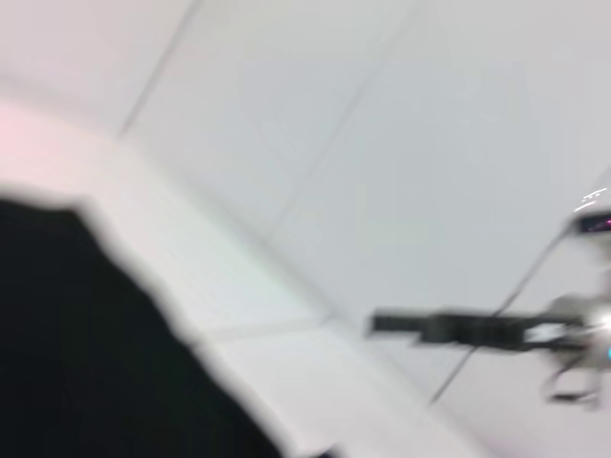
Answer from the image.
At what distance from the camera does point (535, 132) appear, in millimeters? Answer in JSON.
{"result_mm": 809}

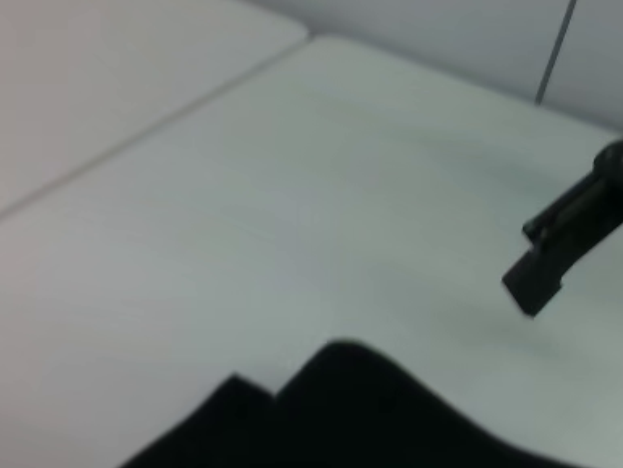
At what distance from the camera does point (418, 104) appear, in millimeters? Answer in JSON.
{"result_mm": 766}

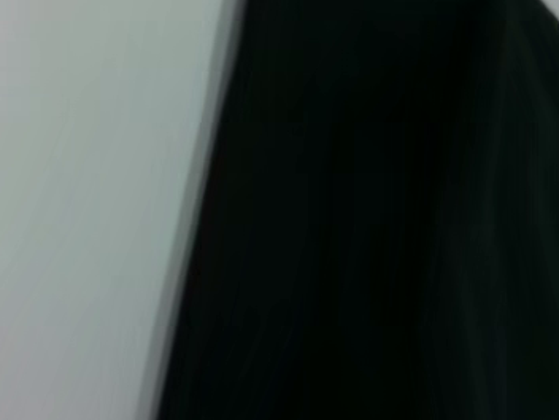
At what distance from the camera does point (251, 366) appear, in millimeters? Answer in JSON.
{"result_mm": 202}

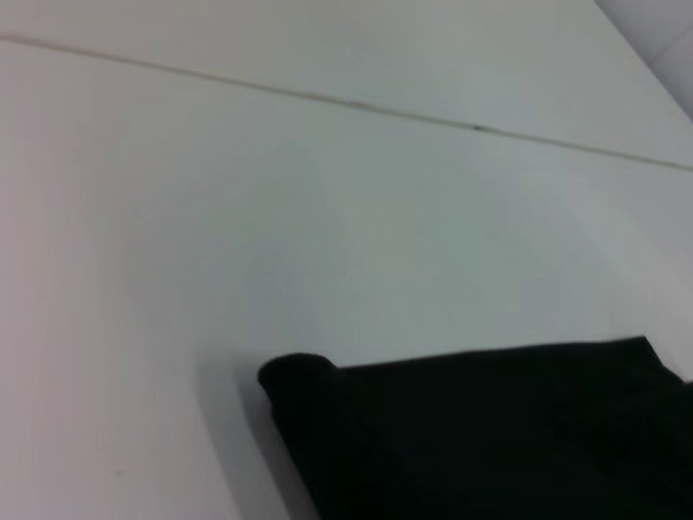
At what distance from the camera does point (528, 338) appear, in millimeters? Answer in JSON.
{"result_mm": 326}

